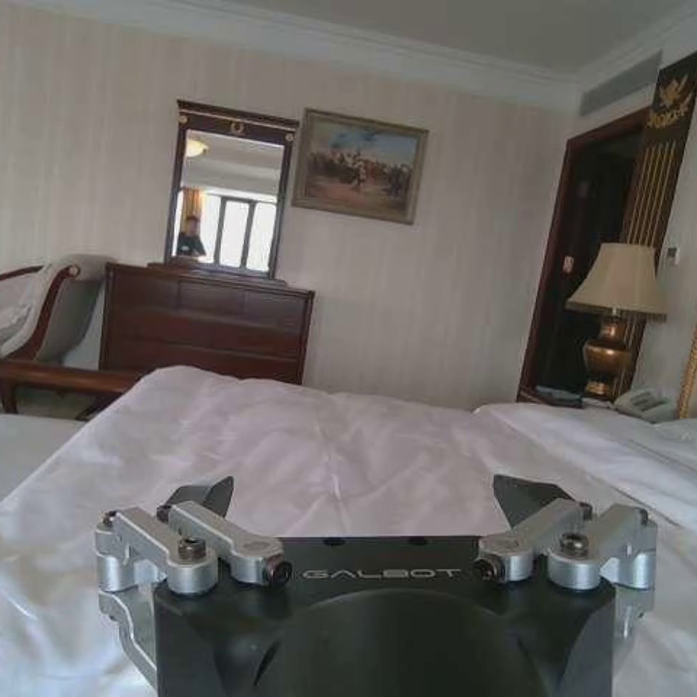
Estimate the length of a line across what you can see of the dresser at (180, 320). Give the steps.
True size: about 115.9 cm
Edges: (104, 315), (308, 330)
Size in the image = sqrt((308 - 104)^2 + (330 - 315)^2) = 205 px
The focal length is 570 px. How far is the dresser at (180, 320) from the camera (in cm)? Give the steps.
Distance = focal length * true size / size in the image = 570 * 115.9 / 205 = 322.3 cm
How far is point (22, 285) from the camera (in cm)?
344.2
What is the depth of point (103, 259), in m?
3.151
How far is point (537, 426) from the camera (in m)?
1.691
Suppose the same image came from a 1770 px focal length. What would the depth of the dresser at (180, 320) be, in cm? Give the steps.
Distance = focal length * true size / size in the image = 1770 * 115.9 / 205 = 1000.7 cm
